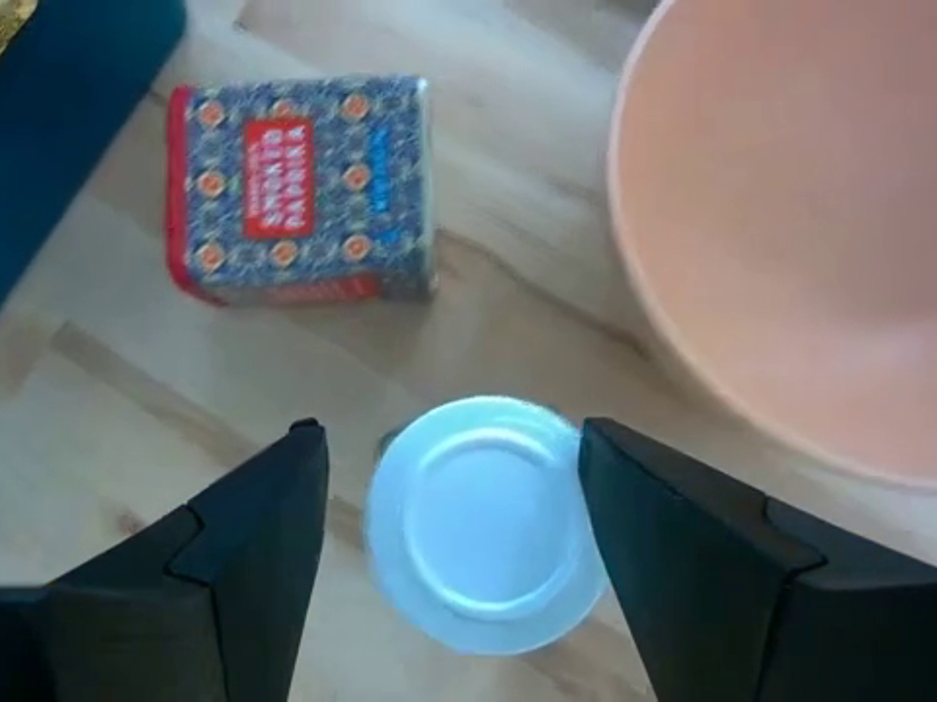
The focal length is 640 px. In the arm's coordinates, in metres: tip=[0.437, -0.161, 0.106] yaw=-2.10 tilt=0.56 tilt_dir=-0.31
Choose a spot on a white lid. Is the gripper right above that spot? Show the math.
White lid: at (487, 564)
Where the gripper would land: (469, 456)
Offset right in the image ~ 0.003 m
Offset up in the image ~ -0.019 m
Image right, in the arm's axes = (cos(yaw), sin(yaw)) = (cos(-2.10), sin(-2.10)) = (-0.505, -0.863)
Image up, in the arm's axes = (-sin(yaw), cos(yaw)) = (0.863, -0.505)
Move = offset right * image right + offset up * image up = 0.003 * (-0.505, -0.863) + (-0.019) * (0.863, -0.505) = (-0.018, 0.007) m
Target = tip + move = (0.437, -0.161) + (-0.018, 0.007) = (0.419, -0.154) m
Length of the move = sqrt((-0.018)**2 + 0.007**2) = 0.019 m
Lined up (within 0.02 m)? 0.019 < 0.02, so yes
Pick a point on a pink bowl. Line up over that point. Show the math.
Pink bowl: at (822, 172)
Where the gripper would land: (469, 456)
Offset right in the image ~ 0.113 m
Offset up in the image ~ 0.092 m
Image right, in the arm's axes = (cos(yaw), sin(yaw)) = (cos(-2.10), sin(-2.10)) = (-0.505, -0.863)
Image up, in the arm's axes = (-sin(yaw), cos(yaw)) = (0.863, -0.505)
Move = offset right * image right + offset up * image up = 0.113 * (-0.505, -0.863) + 0.092 * (0.863, -0.505) = (0.022, -0.144) m
Target = tip + move = (0.437, -0.161) + (0.022, -0.144) = (0.459, -0.305) m
Length of the move = sqrt(0.022**2 + (-0.144)**2) = 0.146 m
Lined up before moving (within 0.02 m)? 0.146 >= 0.02, so no
